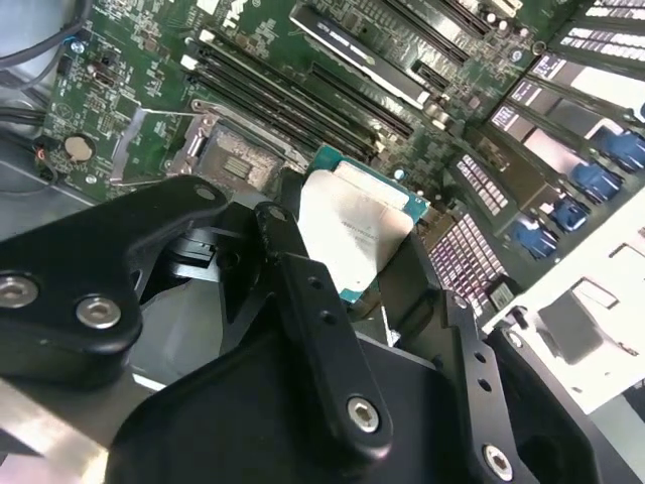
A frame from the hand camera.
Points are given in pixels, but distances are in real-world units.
Input: What is the direct line distance between the spot at <119, 359> and the spot at <165, 276>?
Output: 0.039 metres
Input: is the spot at <119, 359> further away than 0.1 metres from cam
Output: no
Input: Tell me the distance between the camera and the spot at <124, 244>.
Output: 0.076 metres
Input: Does the spot at <249, 279> sit beyond the 0.06 metres mark from the camera?
Output: yes
Input: Is the spot at <449, 86> nearer the camera than the spot at <565, 185> is?
Output: no
Input: Tell me the depth offset from the spot at <165, 276> to the spot at <461, 120>.
Output: 0.208 metres
